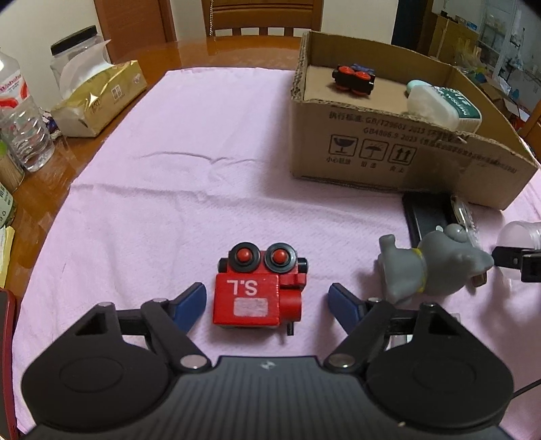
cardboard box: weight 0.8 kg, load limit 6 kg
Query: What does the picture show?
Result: A black gripper reaches toward a red block-shaped toy with black wheels on a cloth-covered table, with a grey toy and an open cardboard box nearby.
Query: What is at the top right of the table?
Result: an open cardboard box
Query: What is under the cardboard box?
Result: a table with a light pink cloth
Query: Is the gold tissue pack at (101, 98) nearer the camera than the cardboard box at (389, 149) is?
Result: no
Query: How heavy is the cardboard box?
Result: 0.8 kg
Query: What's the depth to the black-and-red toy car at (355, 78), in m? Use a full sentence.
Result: The distance from the camera to the black-and-red toy car at (355, 78) is 0.253 m.
